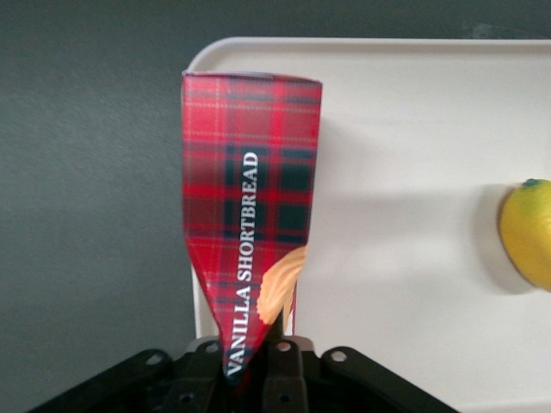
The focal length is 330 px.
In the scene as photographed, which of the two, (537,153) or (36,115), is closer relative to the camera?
(36,115)

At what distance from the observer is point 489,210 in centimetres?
23.3

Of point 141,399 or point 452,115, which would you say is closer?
point 141,399

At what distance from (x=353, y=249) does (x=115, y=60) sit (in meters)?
0.191

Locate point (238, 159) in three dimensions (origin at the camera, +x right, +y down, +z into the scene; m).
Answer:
(-0.012, -0.015, 0.100)

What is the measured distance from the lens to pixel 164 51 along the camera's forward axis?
0.659 feet

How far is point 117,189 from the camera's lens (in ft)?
0.681

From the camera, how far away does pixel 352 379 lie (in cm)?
9.7

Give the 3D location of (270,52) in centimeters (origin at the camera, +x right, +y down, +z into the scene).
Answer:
(-0.4, -9.8, 20.5)

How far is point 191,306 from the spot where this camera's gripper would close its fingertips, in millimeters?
74

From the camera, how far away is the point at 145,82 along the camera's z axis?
20.2cm

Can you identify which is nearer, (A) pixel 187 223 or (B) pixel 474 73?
(A) pixel 187 223

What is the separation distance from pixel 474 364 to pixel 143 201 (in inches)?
10.35

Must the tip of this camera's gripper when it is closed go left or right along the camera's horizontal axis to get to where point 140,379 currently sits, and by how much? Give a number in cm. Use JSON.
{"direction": "left", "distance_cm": 2.9}

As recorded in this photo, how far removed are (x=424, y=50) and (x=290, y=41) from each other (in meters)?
0.088

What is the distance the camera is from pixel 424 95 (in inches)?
8.60

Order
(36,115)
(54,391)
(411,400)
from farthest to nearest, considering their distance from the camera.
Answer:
(54,391)
(36,115)
(411,400)

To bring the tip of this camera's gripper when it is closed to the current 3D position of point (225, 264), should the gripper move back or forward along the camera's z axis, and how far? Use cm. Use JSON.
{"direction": "back", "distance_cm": 5.9}

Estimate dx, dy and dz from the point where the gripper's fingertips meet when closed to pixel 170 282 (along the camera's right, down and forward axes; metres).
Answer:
(-0.058, -0.006, 0.054)

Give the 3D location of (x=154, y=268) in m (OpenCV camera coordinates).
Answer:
(-0.080, 0.037, 0.216)

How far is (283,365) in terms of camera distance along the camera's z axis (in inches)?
4.11

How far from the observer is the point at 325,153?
8.54 inches

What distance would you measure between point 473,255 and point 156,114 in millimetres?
234

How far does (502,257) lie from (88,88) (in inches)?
11.72

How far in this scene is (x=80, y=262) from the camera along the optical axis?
0.691 ft

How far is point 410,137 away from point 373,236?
70mm

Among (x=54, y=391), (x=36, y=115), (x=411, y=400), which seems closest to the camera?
(x=411, y=400)
